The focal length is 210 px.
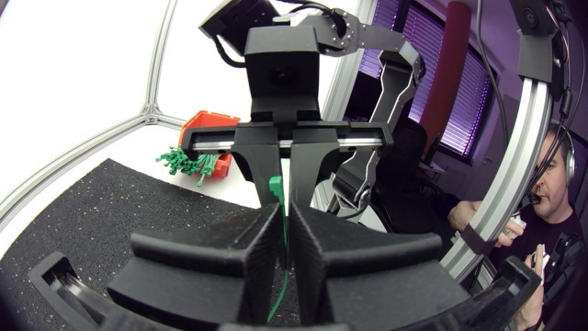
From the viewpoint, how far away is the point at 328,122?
0.465 ft

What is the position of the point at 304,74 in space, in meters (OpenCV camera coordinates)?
(0.012, -0.045, 0.120)

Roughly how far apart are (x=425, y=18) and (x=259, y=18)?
3122mm

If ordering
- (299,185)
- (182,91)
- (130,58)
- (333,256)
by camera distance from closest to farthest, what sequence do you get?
(333,256), (299,185), (130,58), (182,91)

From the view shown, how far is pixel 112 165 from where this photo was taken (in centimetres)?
40.4

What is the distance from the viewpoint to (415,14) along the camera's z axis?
1.927 m

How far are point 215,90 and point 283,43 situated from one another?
0.718 meters

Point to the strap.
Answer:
(282, 286)

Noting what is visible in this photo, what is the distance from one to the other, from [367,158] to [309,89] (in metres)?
0.274

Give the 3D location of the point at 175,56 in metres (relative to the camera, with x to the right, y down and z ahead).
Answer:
(-0.441, -0.373, 0.689)

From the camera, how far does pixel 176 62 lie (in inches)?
27.57

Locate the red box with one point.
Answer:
(210,124)

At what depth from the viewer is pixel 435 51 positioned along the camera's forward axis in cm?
209.6

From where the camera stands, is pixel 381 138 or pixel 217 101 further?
pixel 217 101

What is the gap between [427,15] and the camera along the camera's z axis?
190.4cm

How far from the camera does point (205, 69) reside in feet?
2.349

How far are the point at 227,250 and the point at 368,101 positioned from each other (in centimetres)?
213.5

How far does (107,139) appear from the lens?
49.3cm

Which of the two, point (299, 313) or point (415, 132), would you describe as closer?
point (299, 313)
